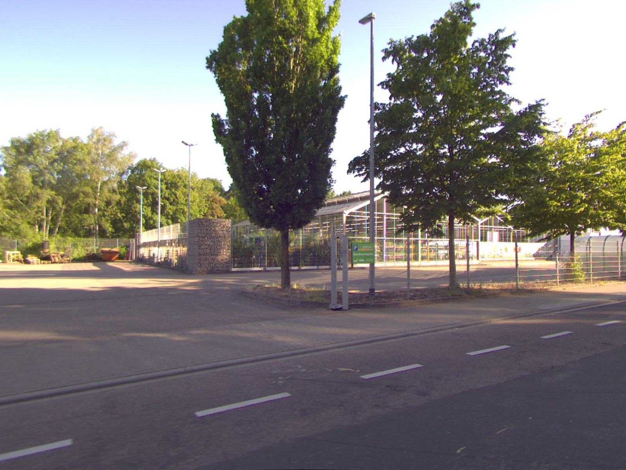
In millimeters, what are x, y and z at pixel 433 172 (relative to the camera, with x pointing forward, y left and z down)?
(12581, -3890, -1953)

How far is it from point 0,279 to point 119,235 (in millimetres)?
41580

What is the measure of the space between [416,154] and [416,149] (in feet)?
1.27

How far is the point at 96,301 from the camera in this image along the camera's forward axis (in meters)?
9.49

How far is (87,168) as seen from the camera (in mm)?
49020

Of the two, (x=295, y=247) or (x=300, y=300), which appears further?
(x=295, y=247)

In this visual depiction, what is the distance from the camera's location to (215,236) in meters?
22.0

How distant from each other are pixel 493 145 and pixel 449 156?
72.9 inches

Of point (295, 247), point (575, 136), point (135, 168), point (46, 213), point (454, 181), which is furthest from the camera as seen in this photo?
point (135, 168)

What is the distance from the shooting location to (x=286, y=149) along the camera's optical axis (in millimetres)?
11401

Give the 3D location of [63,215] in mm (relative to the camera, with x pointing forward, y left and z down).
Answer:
(50667, 33157, -2455)

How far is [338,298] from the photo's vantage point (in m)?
9.23

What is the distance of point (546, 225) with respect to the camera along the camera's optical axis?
590 inches

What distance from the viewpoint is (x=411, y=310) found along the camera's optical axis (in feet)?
28.0

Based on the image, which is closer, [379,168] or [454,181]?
[454,181]

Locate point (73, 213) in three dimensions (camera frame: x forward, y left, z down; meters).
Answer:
(50.92, 32.02, -2.78)

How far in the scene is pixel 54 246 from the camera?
139 ft

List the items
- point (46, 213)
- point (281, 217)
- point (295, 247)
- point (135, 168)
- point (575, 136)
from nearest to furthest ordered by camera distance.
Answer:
point (281, 217) → point (575, 136) → point (295, 247) → point (46, 213) → point (135, 168)

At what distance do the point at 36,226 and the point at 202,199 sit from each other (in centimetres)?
2153

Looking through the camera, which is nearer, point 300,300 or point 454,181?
point 300,300

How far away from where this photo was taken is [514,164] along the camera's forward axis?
35.6 ft

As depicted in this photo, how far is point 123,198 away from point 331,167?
50.4m

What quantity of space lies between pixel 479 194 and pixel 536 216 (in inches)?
181
